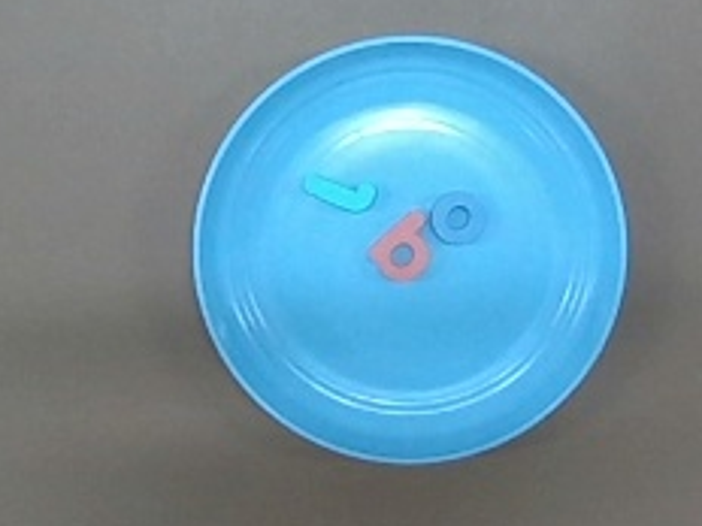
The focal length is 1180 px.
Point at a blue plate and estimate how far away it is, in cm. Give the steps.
Location: (413, 213)
Opposite edges: (258, 98), (562, 401)
Apparent span = sqrt((562 - 258)^2 + (401 - 98)^2) = 429 px
Real span: about 19.8 cm
Distance = focal length * real span / apparent span = 1180 * 19.8 / 429 = 54.5 cm
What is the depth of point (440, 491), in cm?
57.3
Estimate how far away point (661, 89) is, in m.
0.55
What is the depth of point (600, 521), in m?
0.58
